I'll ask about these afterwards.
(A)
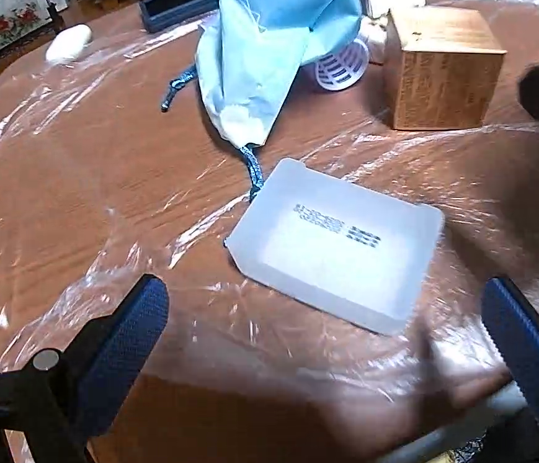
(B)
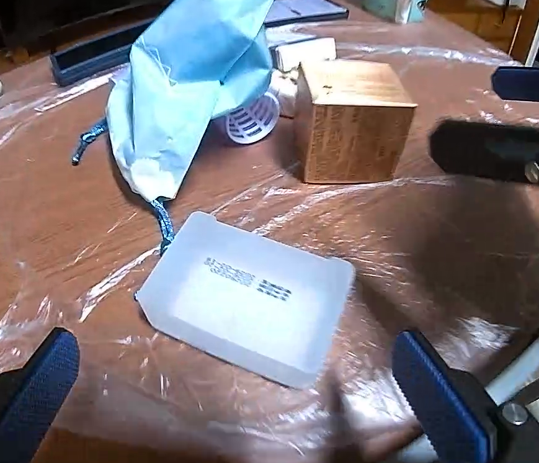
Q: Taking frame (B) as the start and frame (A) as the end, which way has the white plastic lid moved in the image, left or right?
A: Right.
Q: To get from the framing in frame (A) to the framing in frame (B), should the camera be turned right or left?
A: Right.
